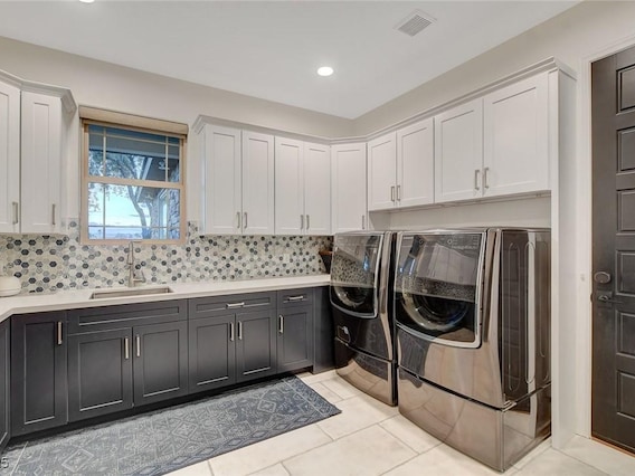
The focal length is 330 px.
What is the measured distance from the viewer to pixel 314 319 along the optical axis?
3.17 m

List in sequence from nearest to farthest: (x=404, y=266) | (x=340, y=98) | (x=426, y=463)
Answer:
(x=426, y=463) < (x=404, y=266) < (x=340, y=98)

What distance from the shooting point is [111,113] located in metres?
2.78

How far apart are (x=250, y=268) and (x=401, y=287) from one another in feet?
5.56

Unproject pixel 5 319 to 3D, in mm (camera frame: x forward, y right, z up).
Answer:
(1848, -1843, -478)

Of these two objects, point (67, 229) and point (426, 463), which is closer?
point (426, 463)

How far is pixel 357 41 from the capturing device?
2.61 meters

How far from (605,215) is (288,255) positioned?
2.70m

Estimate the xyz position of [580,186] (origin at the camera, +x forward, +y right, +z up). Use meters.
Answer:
(2.25, 1.73, 0.34)

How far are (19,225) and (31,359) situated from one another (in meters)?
0.91

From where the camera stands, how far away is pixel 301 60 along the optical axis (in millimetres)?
2856

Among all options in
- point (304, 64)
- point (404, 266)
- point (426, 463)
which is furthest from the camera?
point (304, 64)

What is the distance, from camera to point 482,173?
8.28ft

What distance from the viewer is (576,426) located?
2.26 meters

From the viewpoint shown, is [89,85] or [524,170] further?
[89,85]

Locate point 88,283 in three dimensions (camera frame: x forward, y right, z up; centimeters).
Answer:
(268, -193, -38)

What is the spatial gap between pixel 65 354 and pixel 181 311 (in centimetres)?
76

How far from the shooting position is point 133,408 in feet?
7.75

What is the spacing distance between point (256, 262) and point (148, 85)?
1.99 meters

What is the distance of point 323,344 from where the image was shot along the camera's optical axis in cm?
321

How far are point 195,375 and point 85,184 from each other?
1884mm

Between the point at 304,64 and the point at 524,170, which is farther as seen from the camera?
the point at 304,64

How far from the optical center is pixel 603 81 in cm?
217
